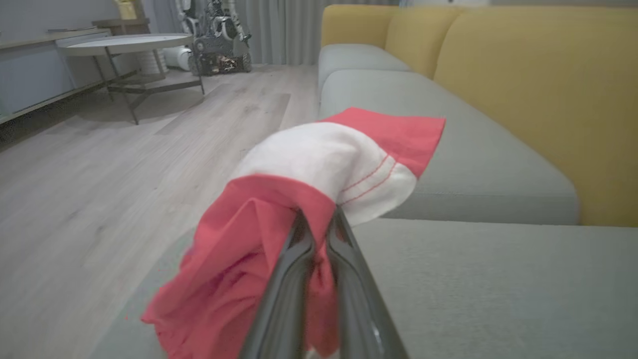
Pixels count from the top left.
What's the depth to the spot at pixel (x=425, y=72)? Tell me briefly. Roughly 141 cm from the viewpoint.
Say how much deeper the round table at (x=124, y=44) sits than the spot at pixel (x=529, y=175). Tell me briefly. Roughly 80 cm.
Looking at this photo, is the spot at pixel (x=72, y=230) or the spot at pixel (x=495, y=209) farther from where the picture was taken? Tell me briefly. That would be the spot at pixel (x=72, y=230).
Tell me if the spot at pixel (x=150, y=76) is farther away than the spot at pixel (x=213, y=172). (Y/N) Y
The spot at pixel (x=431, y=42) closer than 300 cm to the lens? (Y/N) Y
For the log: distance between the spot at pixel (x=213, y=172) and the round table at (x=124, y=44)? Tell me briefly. approx 97 cm
